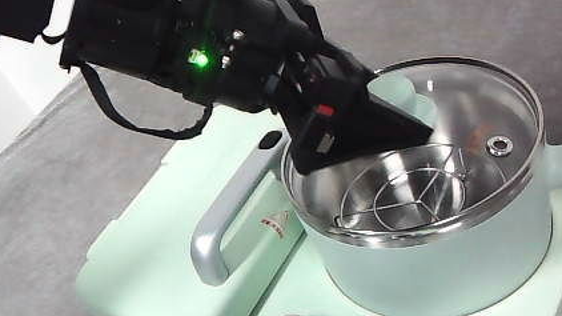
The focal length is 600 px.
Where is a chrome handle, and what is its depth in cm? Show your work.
Position in the image: (264, 160)
Edges: (200, 278), (265, 134)
Span in pixels = √((265 - 200)² + (278 - 134)²) = 158 px
Real span ≈ 12.5 cm
Distance from the camera = focal length × real span / span in pixels = 600 × 12.5 / 158 = 47.5 cm
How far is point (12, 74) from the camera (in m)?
1.593
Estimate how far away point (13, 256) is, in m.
0.757
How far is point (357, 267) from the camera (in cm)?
37.7
